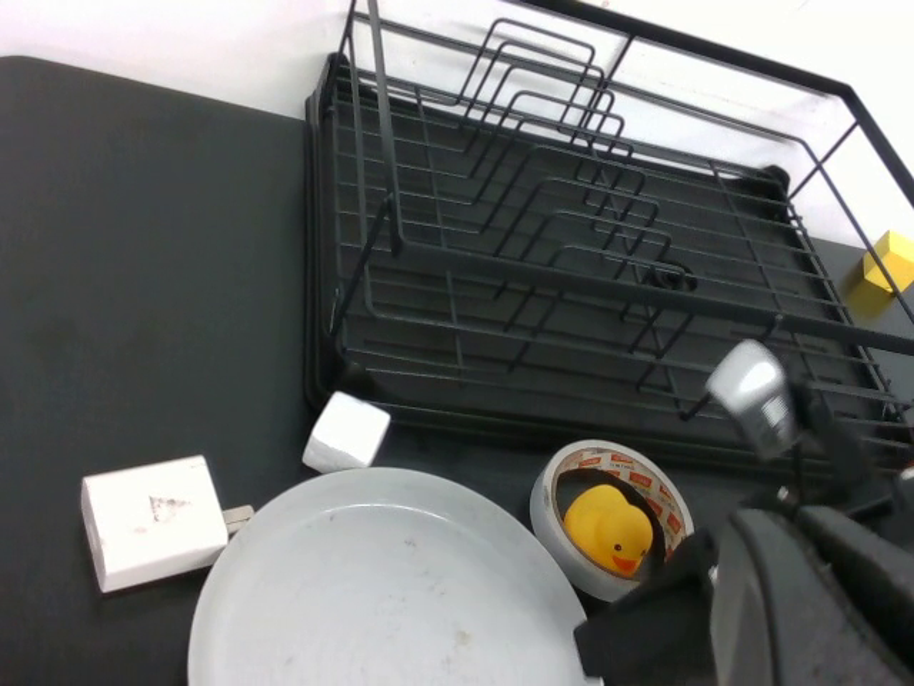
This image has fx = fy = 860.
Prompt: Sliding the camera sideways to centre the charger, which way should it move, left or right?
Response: left

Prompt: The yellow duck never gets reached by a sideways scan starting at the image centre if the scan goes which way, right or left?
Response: left

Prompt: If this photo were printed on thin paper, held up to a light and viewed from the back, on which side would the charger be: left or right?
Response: right

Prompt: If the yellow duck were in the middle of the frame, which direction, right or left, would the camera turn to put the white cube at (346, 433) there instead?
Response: left

